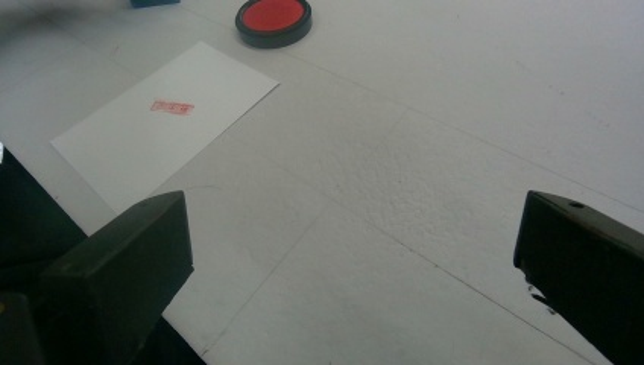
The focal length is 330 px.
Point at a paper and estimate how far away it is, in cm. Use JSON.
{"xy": [143, 134], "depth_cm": 24.6}
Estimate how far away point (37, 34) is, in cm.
33.1
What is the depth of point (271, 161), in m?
0.222
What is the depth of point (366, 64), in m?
0.265
